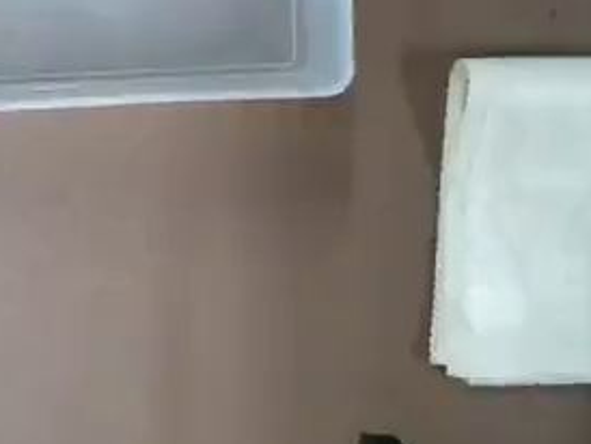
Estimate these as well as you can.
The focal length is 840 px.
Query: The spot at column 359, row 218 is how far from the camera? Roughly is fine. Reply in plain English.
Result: I'd say 61 cm.
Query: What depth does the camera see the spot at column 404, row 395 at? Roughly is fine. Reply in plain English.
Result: I'd say 63 cm.
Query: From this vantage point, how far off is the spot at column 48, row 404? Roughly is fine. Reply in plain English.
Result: 59 cm, roughly.
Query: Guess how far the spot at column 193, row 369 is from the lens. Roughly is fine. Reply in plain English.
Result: About 60 cm.
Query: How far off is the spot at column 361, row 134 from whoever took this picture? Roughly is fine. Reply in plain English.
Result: Its depth is about 60 cm.
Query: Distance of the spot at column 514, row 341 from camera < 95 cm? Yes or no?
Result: Yes.
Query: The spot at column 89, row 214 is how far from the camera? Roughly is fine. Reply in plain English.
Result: 57 cm from the camera.
